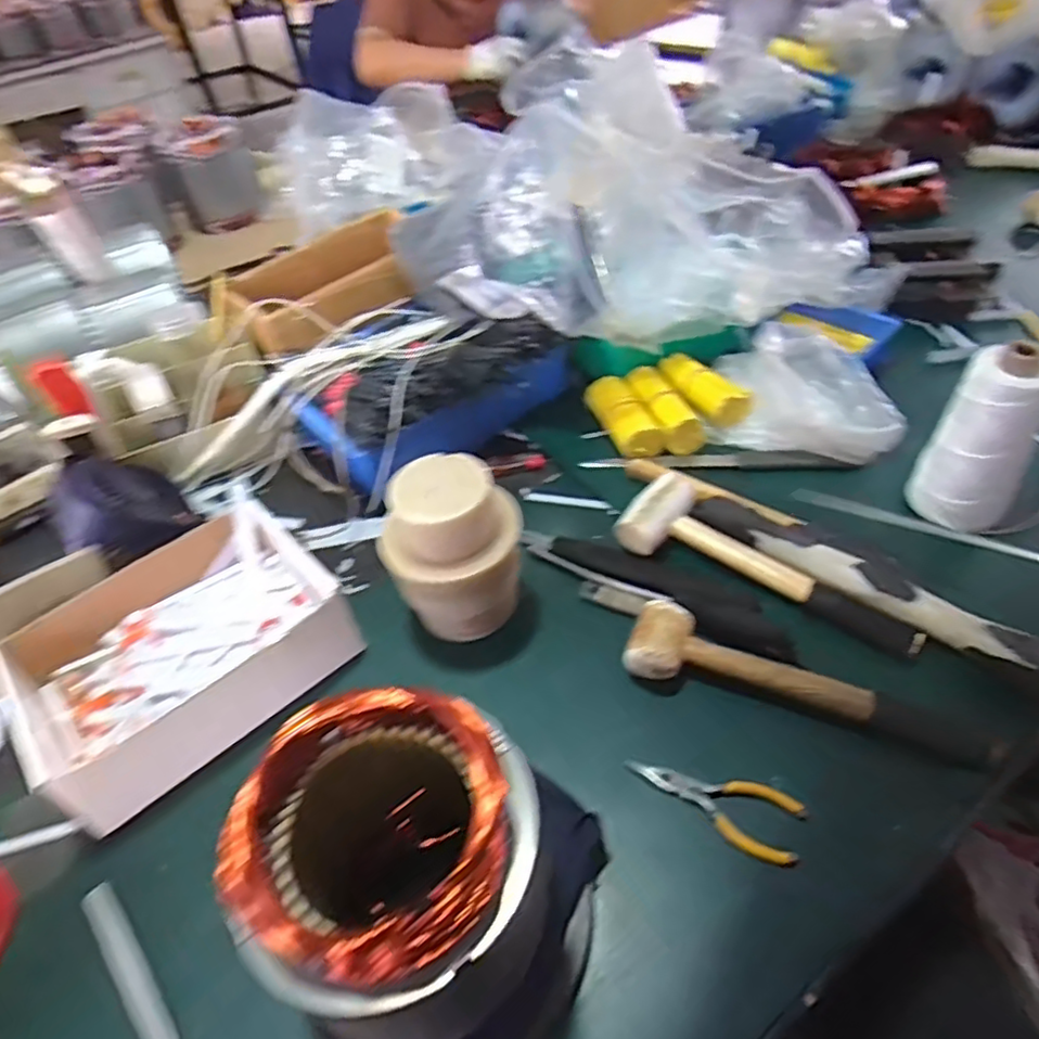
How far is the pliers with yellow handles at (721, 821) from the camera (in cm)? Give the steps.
Endpoints: (626, 764), (797, 862)
Actual span ≈ 14.0 cm
Span in the image = √((797 − 626)² + (862 − 764)²) = 197 px
Focal length ≈ 690 px
Depth = focal length × actual span / span in the image = 690 × 14.0 / 197 = 49.0 cm
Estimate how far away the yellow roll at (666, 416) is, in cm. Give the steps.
Endpoints: (643, 366), (694, 453)
Actual span ≈ 11.1 cm
Span in the image = √((694 − 643)² + (453 − 366)²) = 101 px
Depth = focal length × actual span / span in the image = 690 × 11.1 / 101 = 75.8 cm
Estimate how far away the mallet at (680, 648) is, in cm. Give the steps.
Endpoints: (625, 643), (1008, 745)
Actual span ≈ 30.5 cm
Span in the image = √((1008 − 625)² + (745 − 643)²) = 396 px
Depth = focal length × actual span / span in the image = 690 × 30.5 / 396 = 53.1 cm
